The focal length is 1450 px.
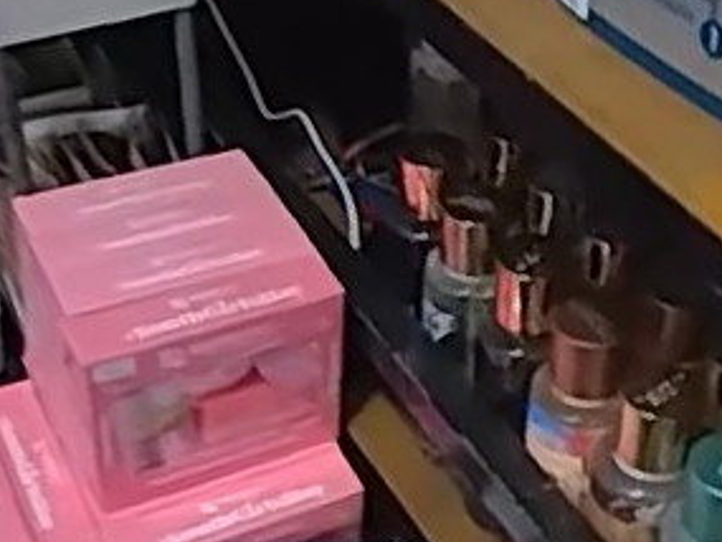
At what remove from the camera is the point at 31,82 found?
1119mm

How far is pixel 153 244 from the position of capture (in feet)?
2.769

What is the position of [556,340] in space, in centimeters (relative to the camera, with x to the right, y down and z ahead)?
(9.5, 3.4, 70.3)

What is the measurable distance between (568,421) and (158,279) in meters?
0.250

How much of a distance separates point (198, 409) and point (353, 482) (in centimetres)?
10.0

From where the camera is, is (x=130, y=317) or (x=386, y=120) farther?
(x=386, y=120)

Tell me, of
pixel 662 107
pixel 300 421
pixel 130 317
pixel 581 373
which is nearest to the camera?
pixel 662 107

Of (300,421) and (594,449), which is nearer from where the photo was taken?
(594,449)

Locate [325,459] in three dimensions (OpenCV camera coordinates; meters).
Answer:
(-0.021, 0.112, 0.872)

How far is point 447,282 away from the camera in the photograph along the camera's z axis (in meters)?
0.785

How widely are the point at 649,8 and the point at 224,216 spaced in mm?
366

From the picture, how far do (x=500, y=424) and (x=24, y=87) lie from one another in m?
0.548

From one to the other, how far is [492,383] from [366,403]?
136 millimetres

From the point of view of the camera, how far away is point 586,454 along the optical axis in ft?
2.302

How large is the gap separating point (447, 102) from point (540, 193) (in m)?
0.246

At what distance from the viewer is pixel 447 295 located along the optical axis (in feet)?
2.611

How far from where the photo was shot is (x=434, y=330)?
810 millimetres

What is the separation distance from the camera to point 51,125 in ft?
3.431

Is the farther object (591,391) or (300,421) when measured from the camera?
(300,421)

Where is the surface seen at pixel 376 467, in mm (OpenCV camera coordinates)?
(9, 119, 884)

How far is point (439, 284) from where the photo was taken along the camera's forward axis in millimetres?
794

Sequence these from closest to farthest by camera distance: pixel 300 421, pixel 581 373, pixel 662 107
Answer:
1. pixel 662 107
2. pixel 581 373
3. pixel 300 421

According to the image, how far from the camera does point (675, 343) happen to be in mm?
696
